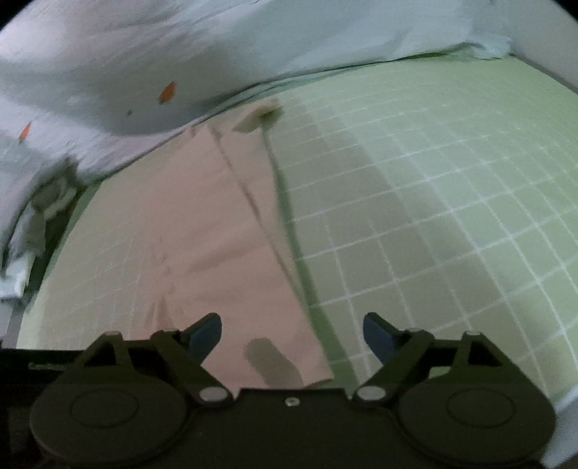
Who is nearer to the camera, the surface at (352, 236) or the surface at (104, 315)?
A: the surface at (352, 236)
B: the surface at (104, 315)

A

What is the depth value of the surface at (266, 309)?
A: 192 mm
B: 290 mm

A

Compute the depth of the surface at (153, 113) in camera coordinates.
A: 1062 mm
B: 220 mm
C: 100 mm
D: 483 mm

D

Along the optical axis, what's the offset from the surface at (352, 27) to the surface at (100, 166)?
A: 142 mm
B: 236 mm

A

I'd like the distance from the camera to the surface at (159, 86).
A: 429 mm
B: 61 mm
C: 224 mm
D: 117 mm

A

